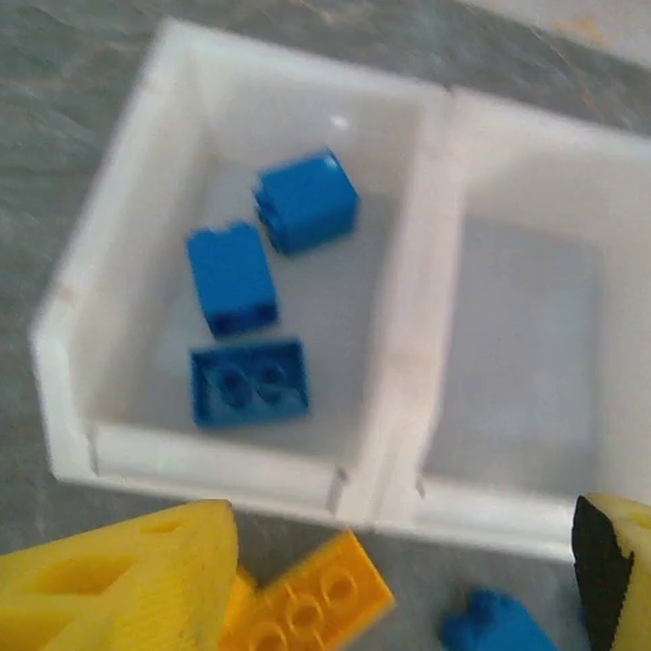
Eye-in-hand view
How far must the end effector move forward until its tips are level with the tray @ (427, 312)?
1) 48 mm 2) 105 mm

2) 105 mm

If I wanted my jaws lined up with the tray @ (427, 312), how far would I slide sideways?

Right: 9 mm

